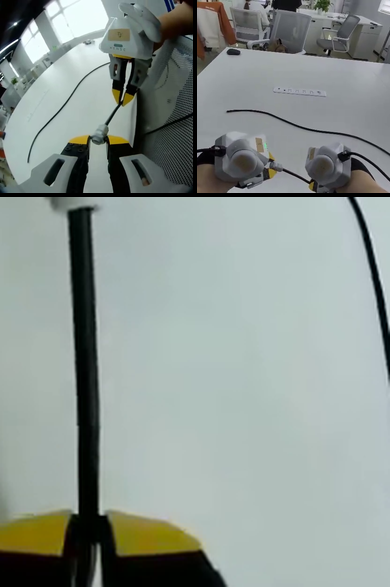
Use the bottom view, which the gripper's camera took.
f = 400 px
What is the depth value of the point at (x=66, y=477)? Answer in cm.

17.7 cm

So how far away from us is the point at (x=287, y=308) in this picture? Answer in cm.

26.7 cm

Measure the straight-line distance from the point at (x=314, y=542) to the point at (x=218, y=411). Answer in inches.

4.2 in

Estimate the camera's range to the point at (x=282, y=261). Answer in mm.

279 mm

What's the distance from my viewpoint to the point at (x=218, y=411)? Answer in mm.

222 mm

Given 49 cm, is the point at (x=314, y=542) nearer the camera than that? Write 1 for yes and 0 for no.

1

